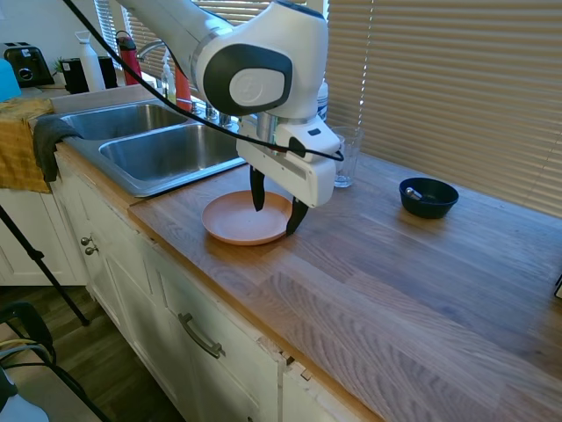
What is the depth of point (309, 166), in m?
0.476
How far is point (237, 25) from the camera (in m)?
0.402
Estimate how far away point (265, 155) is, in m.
0.555
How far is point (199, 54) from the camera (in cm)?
39.8
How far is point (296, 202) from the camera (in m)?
0.550
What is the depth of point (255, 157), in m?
0.578
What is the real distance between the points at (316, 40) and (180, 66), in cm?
18.6
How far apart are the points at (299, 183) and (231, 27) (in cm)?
22.3
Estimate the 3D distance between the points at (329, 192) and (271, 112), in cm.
14.1
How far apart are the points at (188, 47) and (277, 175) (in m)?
0.219
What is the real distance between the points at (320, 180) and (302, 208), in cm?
9.1
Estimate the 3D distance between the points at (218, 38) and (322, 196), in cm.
24.5
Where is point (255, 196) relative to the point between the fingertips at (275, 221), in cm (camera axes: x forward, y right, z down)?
-0.2, -3.5, -4.5
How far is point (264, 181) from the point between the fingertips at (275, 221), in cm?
7.5
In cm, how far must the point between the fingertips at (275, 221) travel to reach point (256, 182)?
7.9
